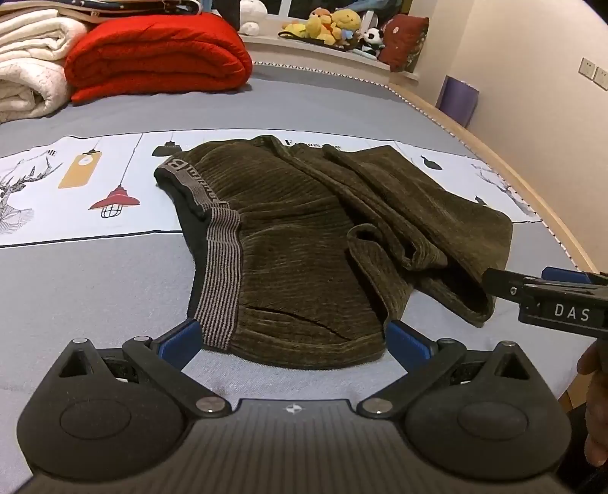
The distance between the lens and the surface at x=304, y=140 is 57.4 cm.
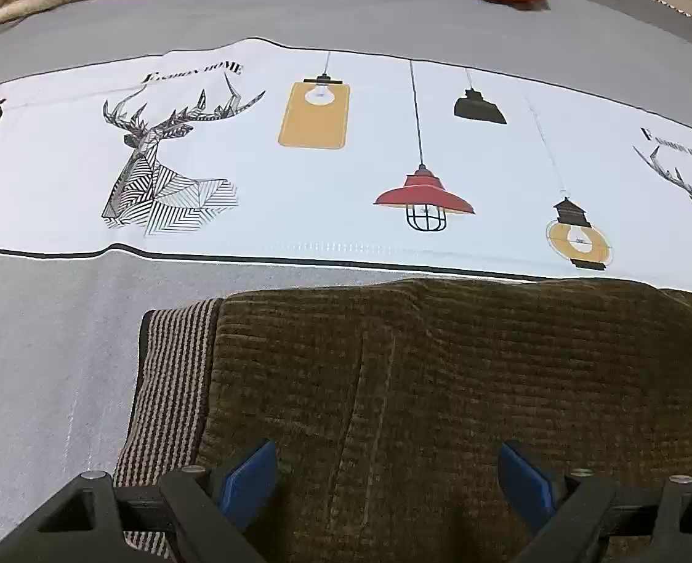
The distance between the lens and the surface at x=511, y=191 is 38.5 cm.
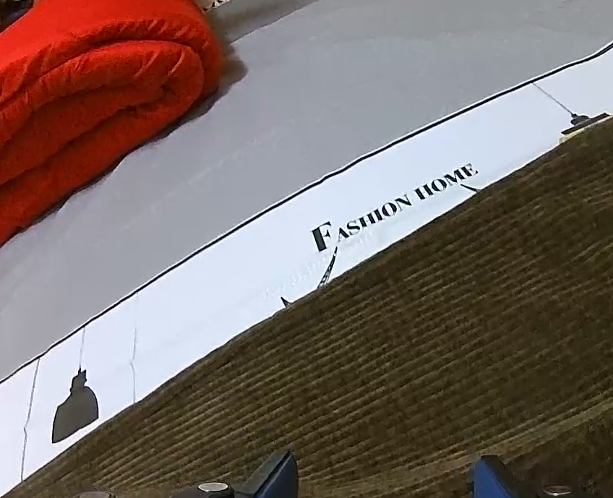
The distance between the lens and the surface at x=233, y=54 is 78.4 cm.
